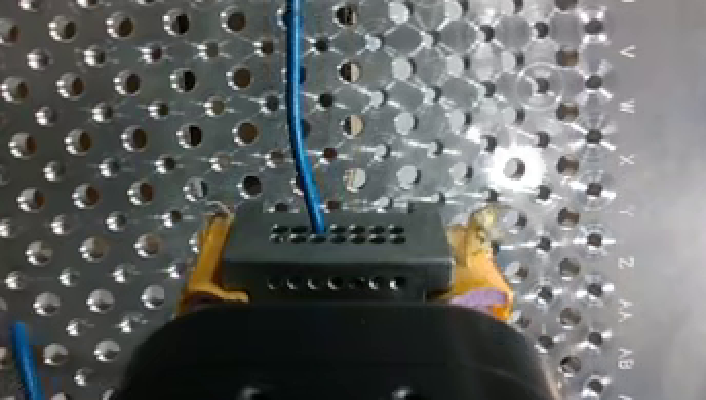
Give me the range from the camera to the perforated table @ (56, 105). (Unit: centimetres) No need to be exact.
22 centimeters
Give me the range from the camera to the point at (120, 357). (Unit: centimetres) No need to be exact.
23 centimeters
Give me the range from the camera to the black connector @ (312, 271). (Unit: centimetres) No need to be exact.
11 centimeters
Give me the range from the camera to the point at (52, 241). (Unit: centimetres) No need to be exact.
23 centimeters
Give me the range from the camera to the point at (384, 181). (Unit: centimetres) No need to be exact.
23 centimeters
Give me the range from the camera to the point at (661, 124). (Unit: centimetres) No need to be exact.
24 centimeters
distance the perforated table @ (56, 105) and the point at (120, 357)
(Unit: centimetres) No need to be exact.
10 centimeters
